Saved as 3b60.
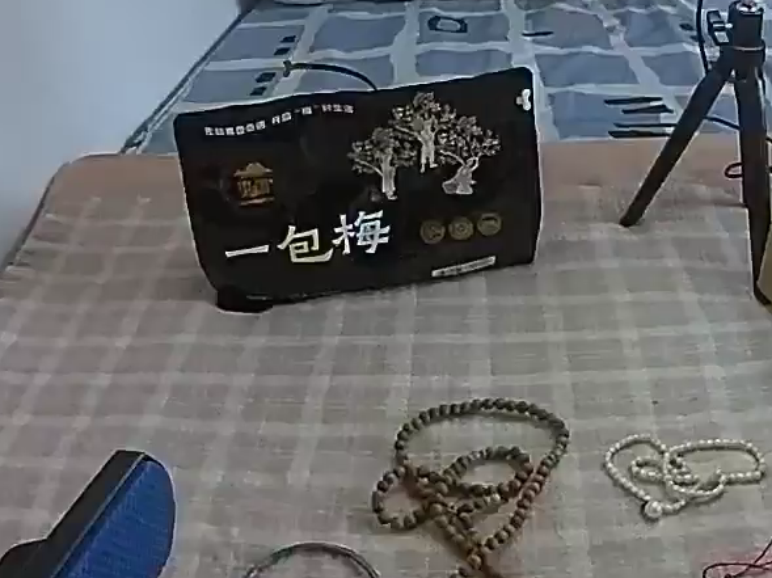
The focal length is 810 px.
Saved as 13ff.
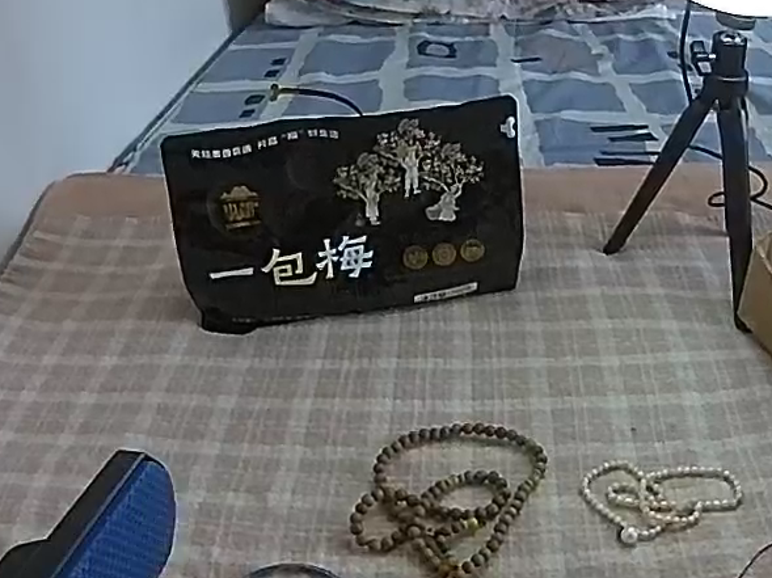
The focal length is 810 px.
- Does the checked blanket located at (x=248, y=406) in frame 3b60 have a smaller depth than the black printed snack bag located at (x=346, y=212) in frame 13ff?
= Yes.
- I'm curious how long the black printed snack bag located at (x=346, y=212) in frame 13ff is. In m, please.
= 0.235
